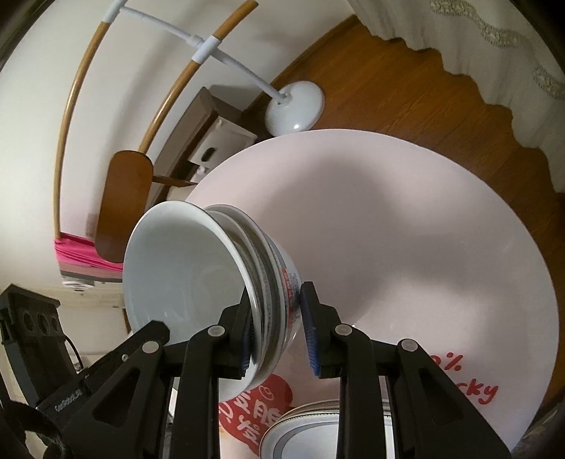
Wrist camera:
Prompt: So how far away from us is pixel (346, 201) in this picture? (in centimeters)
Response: 16.2 centimeters

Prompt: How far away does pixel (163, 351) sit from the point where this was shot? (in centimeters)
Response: 6.5 centimeters

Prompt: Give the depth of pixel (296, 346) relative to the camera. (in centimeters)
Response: 17.2 centimeters

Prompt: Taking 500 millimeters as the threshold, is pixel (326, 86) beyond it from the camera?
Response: Yes

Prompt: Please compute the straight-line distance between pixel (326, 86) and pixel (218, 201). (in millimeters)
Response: 1101 millimeters

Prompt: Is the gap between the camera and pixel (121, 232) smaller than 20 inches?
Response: No

